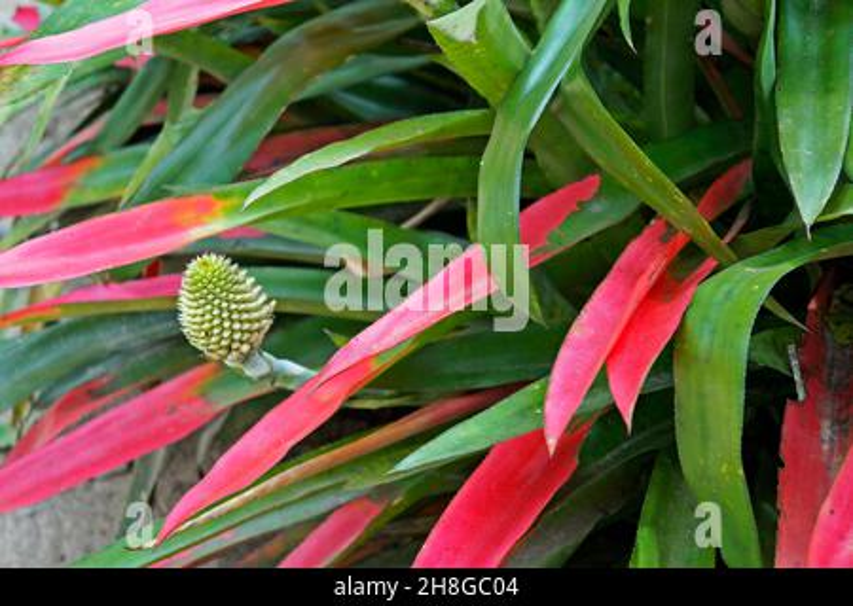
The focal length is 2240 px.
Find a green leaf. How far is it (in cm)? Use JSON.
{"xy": [512, 421], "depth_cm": 106.6}
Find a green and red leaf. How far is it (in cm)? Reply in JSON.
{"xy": [622, 303], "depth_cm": 108.3}
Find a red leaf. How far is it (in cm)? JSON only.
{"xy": [357, 368], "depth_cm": 109.5}
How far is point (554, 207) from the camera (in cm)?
116.4
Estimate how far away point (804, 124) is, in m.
1.09
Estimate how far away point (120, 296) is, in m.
1.30
